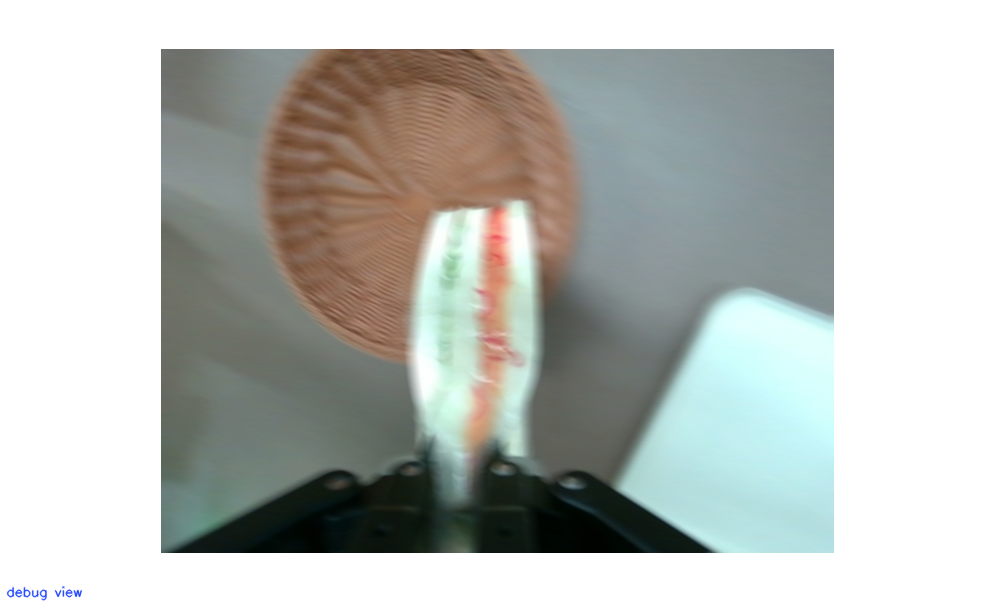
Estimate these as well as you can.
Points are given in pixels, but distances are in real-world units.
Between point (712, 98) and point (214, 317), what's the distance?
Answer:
0.571 metres
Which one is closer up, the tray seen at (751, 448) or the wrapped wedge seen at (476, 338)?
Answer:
The wrapped wedge
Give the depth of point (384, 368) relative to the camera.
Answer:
0.456 metres
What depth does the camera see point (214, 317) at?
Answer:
0.485 metres
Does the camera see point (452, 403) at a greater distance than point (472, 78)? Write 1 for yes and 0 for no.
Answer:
0
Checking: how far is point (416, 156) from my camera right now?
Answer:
0.386 metres
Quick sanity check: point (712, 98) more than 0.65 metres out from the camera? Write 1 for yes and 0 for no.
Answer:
0
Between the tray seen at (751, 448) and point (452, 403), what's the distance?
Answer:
0.383 metres
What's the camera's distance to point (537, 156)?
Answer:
0.344 metres
